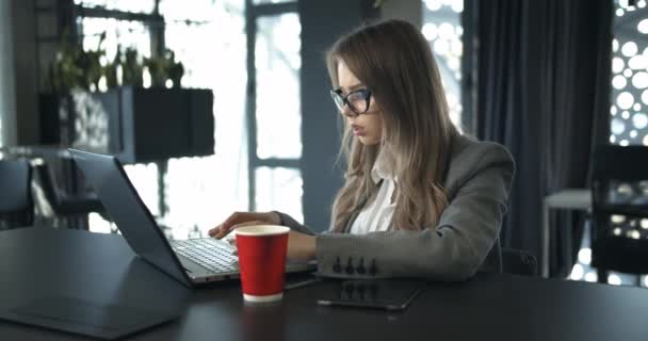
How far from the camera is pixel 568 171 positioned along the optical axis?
13.4 ft

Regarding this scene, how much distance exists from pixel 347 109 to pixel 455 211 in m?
0.36

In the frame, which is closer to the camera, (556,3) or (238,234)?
(238,234)

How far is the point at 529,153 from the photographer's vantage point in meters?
4.20

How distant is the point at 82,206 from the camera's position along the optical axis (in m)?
4.15

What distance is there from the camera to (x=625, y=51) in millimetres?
3920

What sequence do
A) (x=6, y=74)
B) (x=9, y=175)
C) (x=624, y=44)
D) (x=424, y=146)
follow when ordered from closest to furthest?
1. (x=424, y=146)
2. (x=9, y=175)
3. (x=624, y=44)
4. (x=6, y=74)

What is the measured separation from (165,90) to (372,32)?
302 cm

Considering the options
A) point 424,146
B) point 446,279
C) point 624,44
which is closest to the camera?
point 446,279

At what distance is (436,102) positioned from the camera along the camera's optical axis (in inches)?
59.1

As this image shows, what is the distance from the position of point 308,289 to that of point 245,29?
469 centimetres

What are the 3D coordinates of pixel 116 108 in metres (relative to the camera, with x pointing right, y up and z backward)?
(-1.26, 0.38, -4.24)

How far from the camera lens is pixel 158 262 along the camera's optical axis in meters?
1.24

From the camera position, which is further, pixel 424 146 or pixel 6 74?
pixel 6 74

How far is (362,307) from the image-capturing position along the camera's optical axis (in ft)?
3.21

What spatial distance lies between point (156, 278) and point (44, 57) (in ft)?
14.9

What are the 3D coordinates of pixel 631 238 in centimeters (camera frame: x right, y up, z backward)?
(136, -30, -309)

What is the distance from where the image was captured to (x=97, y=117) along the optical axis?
4398 mm

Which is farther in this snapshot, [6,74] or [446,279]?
[6,74]

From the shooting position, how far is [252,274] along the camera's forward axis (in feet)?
3.31

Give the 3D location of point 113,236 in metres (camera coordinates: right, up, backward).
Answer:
(-0.49, -0.15, -1.64)

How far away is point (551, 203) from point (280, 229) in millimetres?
2841

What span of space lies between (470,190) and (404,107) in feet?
0.79
